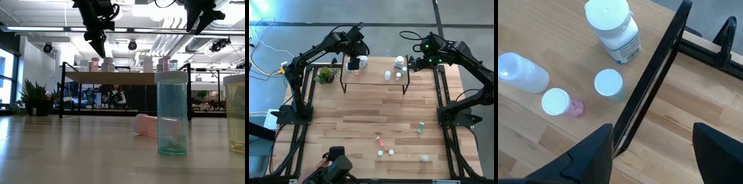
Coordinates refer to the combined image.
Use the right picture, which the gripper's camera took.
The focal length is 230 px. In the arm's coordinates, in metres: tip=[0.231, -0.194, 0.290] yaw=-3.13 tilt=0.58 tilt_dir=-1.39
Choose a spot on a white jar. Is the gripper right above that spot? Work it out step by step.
White jar: pixel (611, 25)
Going straight down, the gripper lands at: (660, 139)
Error right in the image ≈ -0.040 m
Error up in the image ≈ 0.095 m
Image right, in the arm's axes = (cos(yaw), sin(yaw)) = (cos(-3.13), sin(-3.13)) = (-1.000, -0.012)
Image up, in the arm's axes = (-sin(yaw), cos(yaw)) = (0.012, -1.000)
Move = error right × image right + error up × image up = -0.040 × (-1.000, -0.012) + 0.095 × (0.012, -1.000) = (0.041, -0.095) m
Goal = tip + move = (0.231, -0.194) + (0.041, -0.095) = (0.272, -0.289) m
Distance to move = √(0.041² + (-0.095)²) = 0.103 m
Lined up (within 0.02 m)? 0.103 ≥ 0.02, so no
